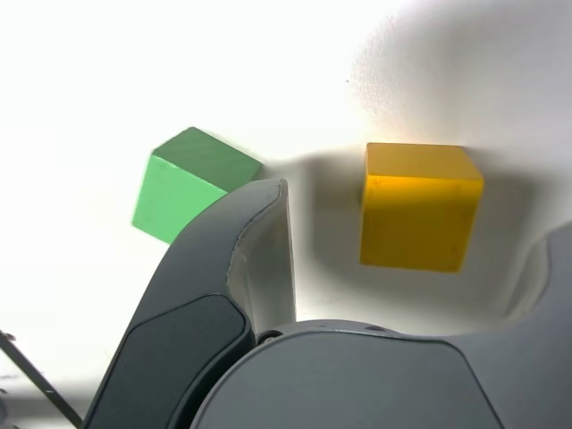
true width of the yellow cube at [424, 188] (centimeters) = 4
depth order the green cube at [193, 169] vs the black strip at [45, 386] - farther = black strip
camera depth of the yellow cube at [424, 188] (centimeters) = 12
